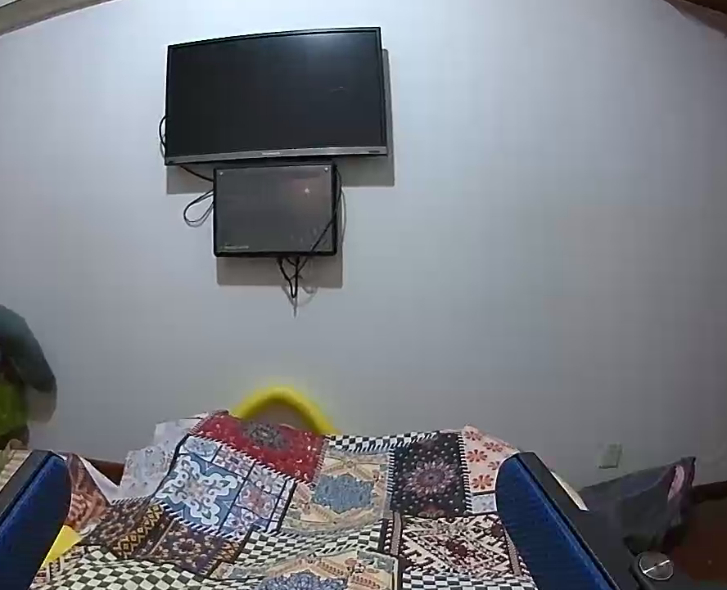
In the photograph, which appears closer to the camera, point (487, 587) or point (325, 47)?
point (487, 587)

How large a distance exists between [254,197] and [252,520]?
1074mm

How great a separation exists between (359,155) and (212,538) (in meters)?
1.230

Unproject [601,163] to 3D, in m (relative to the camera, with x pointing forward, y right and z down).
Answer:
(1.608, 0.853, -0.461)

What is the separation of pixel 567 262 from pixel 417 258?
0.529 metres

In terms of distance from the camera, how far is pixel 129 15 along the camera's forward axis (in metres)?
1.578

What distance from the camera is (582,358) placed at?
5.456 ft

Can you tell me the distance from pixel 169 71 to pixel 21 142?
71.6 centimetres

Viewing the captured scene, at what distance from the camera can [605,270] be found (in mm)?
1636

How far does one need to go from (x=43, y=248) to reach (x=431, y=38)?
63.81 inches

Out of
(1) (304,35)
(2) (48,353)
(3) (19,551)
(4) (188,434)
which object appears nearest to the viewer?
(3) (19,551)

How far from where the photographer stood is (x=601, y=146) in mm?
1603

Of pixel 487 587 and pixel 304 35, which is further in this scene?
pixel 304 35

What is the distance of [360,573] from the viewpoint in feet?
1.761

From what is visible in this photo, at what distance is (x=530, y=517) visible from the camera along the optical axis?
10.8cm

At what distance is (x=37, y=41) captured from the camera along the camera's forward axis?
158.5 centimetres

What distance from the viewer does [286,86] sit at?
1535 mm

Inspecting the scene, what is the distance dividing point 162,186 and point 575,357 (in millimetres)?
1560

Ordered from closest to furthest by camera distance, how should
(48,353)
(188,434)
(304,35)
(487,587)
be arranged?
1. (487,587)
2. (188,434)
3. (304,35)
4. (48,353)

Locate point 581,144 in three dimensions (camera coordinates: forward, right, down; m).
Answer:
(1.603, 0.778, -0.521)

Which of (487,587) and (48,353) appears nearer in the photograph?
(487,587)

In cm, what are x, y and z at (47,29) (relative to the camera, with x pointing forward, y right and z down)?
(158.0, -124.9, -113.9)

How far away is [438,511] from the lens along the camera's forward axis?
2.665 ft
